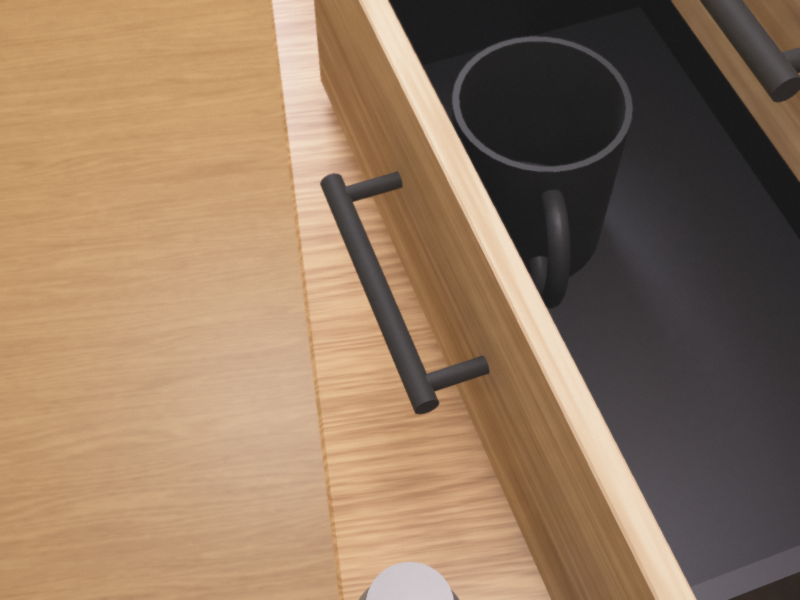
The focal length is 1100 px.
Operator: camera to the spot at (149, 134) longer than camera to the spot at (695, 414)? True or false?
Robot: True.
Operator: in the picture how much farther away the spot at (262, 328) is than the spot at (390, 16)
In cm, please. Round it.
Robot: The spot at (262, 328) is farther by 107 cm.
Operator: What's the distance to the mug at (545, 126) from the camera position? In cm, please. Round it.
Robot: That's 56 cm.
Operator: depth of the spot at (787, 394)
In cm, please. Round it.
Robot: Roughly 52 cm from the viewpoint.
